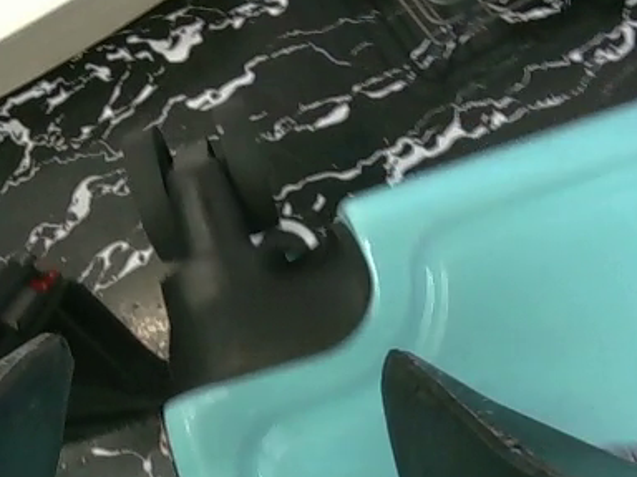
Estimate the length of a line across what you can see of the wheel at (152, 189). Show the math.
Physical size ≈ 4.5 cm
Edges: (145, 138), (163, 259)
Size in the image = √((163 - 145)² + (259 - 138)²) = 122 px
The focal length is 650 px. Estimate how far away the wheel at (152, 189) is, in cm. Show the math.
Distance = focal length · physical size / size in the image = 650 · 4.5 / 122 = 24.0 cm
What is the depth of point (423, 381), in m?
0.12
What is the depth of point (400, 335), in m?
0.19
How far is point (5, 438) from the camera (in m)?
0.11
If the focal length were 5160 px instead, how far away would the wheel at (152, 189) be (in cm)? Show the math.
Distance = focal length · physical size / size in the image = 5160 · 4.5 / 122 = 190.3 cm
